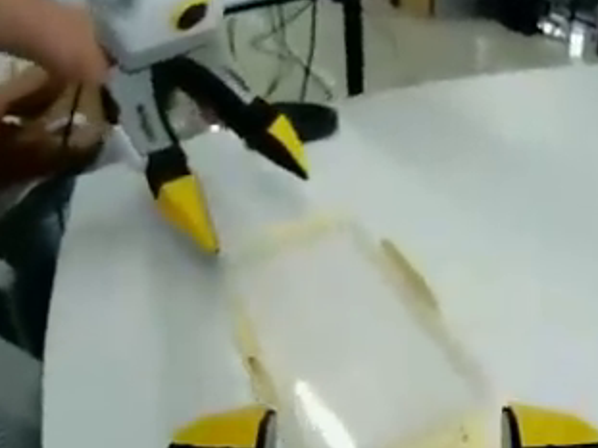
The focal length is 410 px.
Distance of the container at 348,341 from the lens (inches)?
8.8 inches.
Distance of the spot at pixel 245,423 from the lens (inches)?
3.8 inches.
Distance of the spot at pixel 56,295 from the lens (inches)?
11.2 inches.
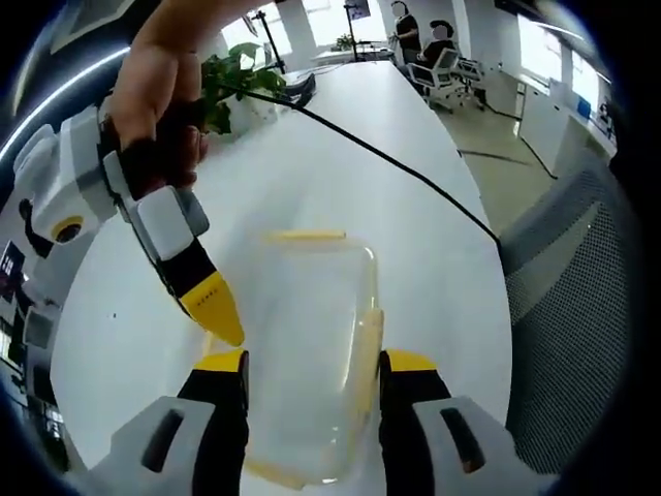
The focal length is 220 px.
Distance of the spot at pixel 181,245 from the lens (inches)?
3.1 inches.
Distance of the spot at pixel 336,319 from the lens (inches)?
7.9 inches.
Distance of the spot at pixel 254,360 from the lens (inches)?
7.6 inches.
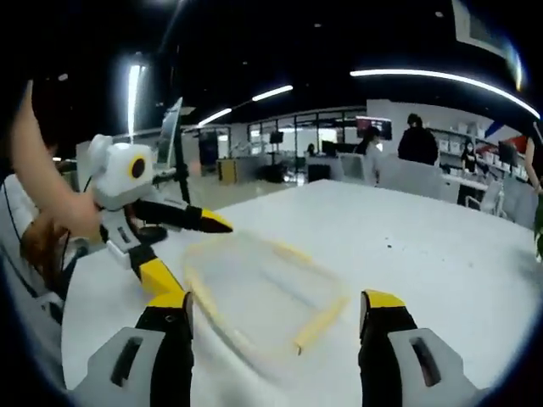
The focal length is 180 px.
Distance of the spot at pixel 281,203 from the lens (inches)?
24.8 inches.
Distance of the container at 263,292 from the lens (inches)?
9.1 inches.
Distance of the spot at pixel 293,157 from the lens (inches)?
189.7 inches.
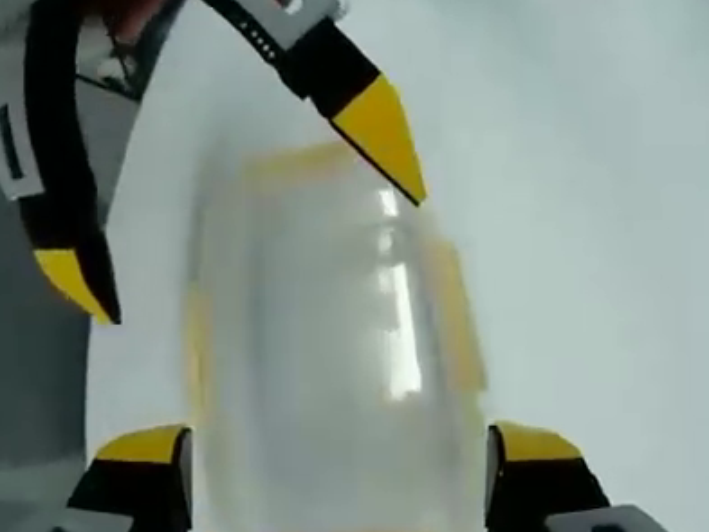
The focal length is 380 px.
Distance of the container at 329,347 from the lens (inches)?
8.5 inches.
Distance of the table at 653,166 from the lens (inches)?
8.9 inches.
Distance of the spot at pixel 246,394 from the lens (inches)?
8.4 inches.
